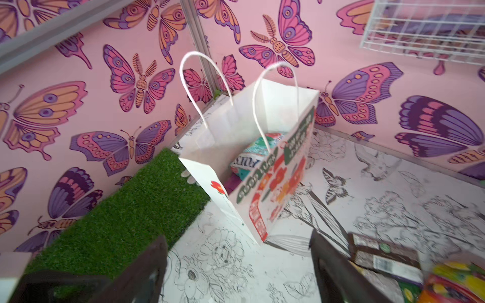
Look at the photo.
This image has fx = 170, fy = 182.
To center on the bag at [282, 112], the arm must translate right.
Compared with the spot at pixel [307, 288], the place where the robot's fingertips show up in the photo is higher.
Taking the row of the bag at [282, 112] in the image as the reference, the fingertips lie below it.
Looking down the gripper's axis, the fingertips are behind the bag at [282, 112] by 26.9 cm.
